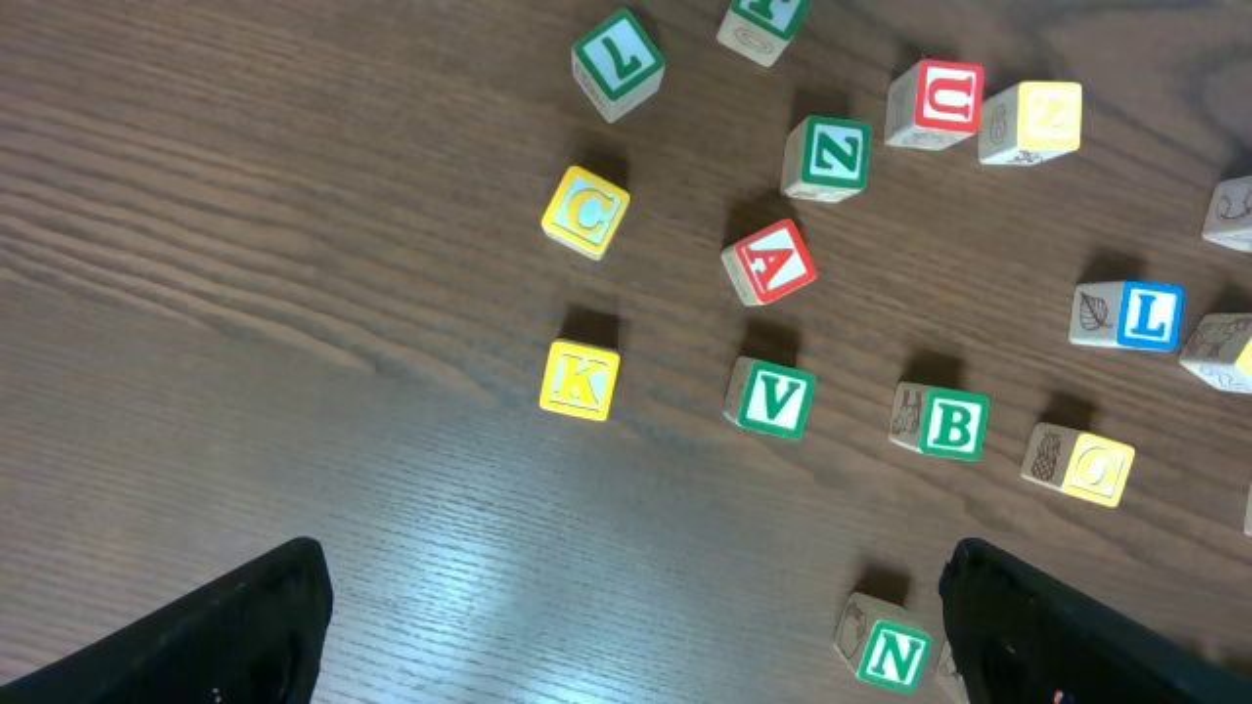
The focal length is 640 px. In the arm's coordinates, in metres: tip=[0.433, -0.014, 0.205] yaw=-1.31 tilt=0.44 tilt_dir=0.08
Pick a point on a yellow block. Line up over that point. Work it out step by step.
Yellow block: pixel (580, 378)
Where the gripper would land: (590, 421)
Offset right in the image ≈ -0.004 m
Offset up in the image ≈ 0.019 m
Image right, in the arm's axes = (cos(yaw), sin(yaw)) = (cos(-1.31), sin(-1.31)) = (0.258, -0.966)
Image up, in the arm's axes = (-sin(yaw), cos(yaw)) = (0.966, 0.258)
Move = offset right × image right + offset up × image up = -0.004 × (0.258, -0.966) + 0.019 × (0.966, 0.258) = (0.017, 0.009) m
New position = tip + move = (0.433, -0.014) + (0.017, 0.009) = (0.450, -0.005) m
Distance to move = √(0.017² + 0.009²) = 0.019 m
Lined up before moving (within 0.02 m)? 0.019 < 0.02, so yes
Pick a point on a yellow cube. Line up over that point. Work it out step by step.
Yellow cube: pixel (589, 204)
Where the gripper would land: (590, 421)
Offset right in the image ≈ -0.002 m
Offset up in the image ≈ 0.094 m
Image right, in the arm's axes = (cos(yaw), sin(yaw)) = (cos(-1.31), sin(-1.31)) = (0.258, -0.966)
Image up, in the arm's axes = (-sin(yaw), cos(yaw)) = (0.966, 0.258)
Move = offset right × image right + offset up × image up = -0.002 × (0.258, -0.966) + 0.094 × (0.966, 0.258) = (0.090, 0.026) m
New position = tip + move = (0.433, -0.014) + (0.090, 0.026) = (0.523, 0.012) m
Distance to move = √(0.090² + 0.026²) = 0.094 m
Lined up before moving (within 0.02 m)? 0.094 ≥ 0.02, so no
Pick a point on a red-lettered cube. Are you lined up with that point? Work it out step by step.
Red-lettered cube: pixel (767, 263)
Where the gripper would land: (590, 421)
Offset right in the image ≈ 0.076 m
Offset up in the image ≈ 0.070 m
Image right, in the arm's axes = (cos(yaw), sin(yaw)) = (cos(-1.31), sin(-1.31)) = (0.258, -0.966)
Image up, in the arm's axes = (-sin(yaw), cos(yaw)) = (0.966, 0.258)
Move = offset right × image right + offset up × image up = 0.076 × (0.258, -0.966) + 0.070 × (0.966, 0.258) = (0.087, -0.055) m
New position = tip + move = (0.433, -0.014) + (0.087, -0.055) = (0.520, -0.069) m
Distance to move = √(0.087² + (-0.055)²) = 0.103 m
Lined up (within 0.02 m)? 0.103 ≥ 0.02, so no
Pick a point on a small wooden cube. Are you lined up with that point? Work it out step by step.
Small wooden cube: pixel (1031, 116)
Where the gripper would land: (590, 421)
Offset right in the image ≈ 0.195 m
Offset up in the image ≈ 0.138 m
Image right, in the arm's axes = (cos(yaw), sin(yaw)) = (cos(-1.31), sin(-1.31)) = (0.258, -0.966)
Image up, in the arm's axes = (-sin(yaw), cos(yaw)) = (0.966, 0.258)
Move = offset right × image right + offset up × image up = 0.195 × (0.258, -0.966) + 0.138 × (0.966, 0.258) = (0.184, -0.153) m
New position = tip + move = (0.433, -0.014) + (0.184, -0.153) = (0.617, -0.167) m
Distance to move = √(0.184² + (-0.153)²) = 0.239 m
Lined up (within 0.02 m)? 0.239 ≥ 0.02, so no
